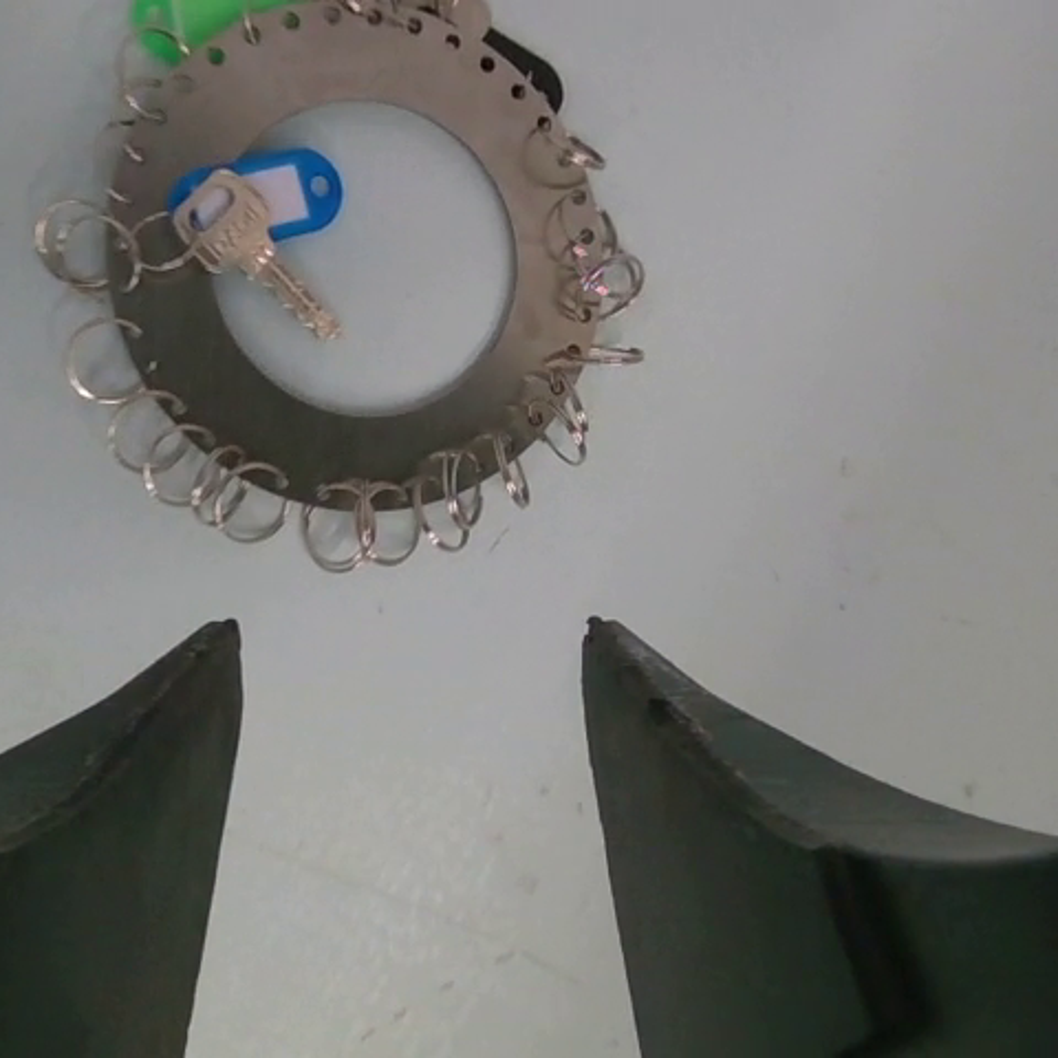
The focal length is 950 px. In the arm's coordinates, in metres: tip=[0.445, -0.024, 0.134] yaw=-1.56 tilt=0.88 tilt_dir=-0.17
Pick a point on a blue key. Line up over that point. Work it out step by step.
Blue key: at (294, 177)
Spot straight below the gripper: (323, 591)
Gap right in the picture ≈ -0.009 m
Gap up in the picture ≈ 0.115 m
Picture right, in the arm's axes = (cos(yaw), sin(yaw)) = (cos(-1.56), sin(-1.56)) = (0.011, -1.000)
Picture up, in the arm's axes = (-sin(yaw), cos(yaw)) = (1.000, 0.011)
Move = gap right × picture right + gap up × picture up = -0.009 × (0.011, -1.000) + 0.115 × (1.000, 0.011) = (0.115, 0.010) m
New position = tip + move = (0.445, -0.024) + (0.115, 0.010) = (0.560, -0.014) m
Length of the move = √(0.115² + 0.010²) = 0.115 m
Lined up before the move (within 0.02 m)? 0.115 ≥ 0.02, so no
